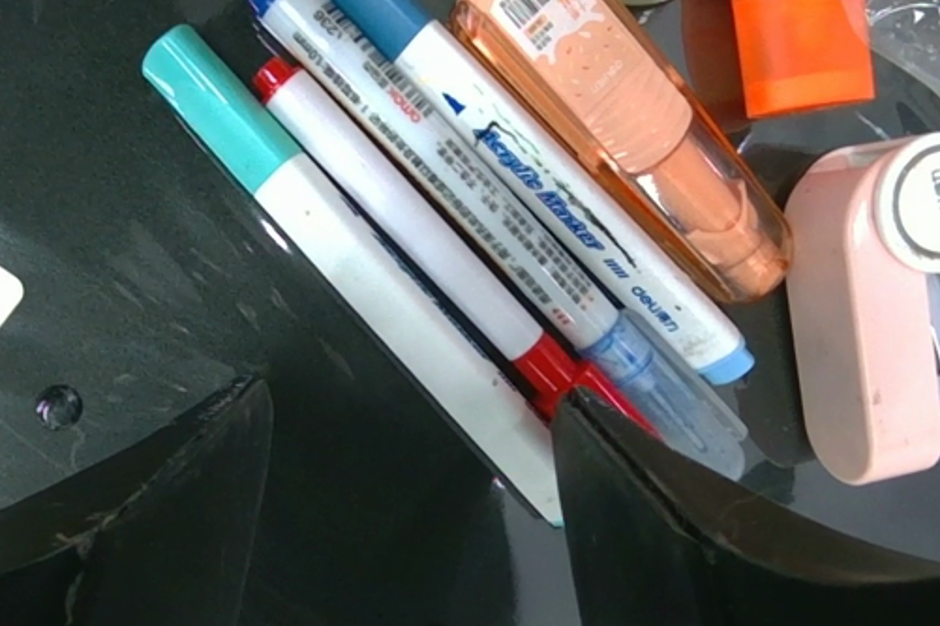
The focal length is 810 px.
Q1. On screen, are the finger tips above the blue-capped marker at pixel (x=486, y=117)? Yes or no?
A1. no

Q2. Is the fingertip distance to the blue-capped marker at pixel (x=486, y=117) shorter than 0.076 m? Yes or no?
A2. yes

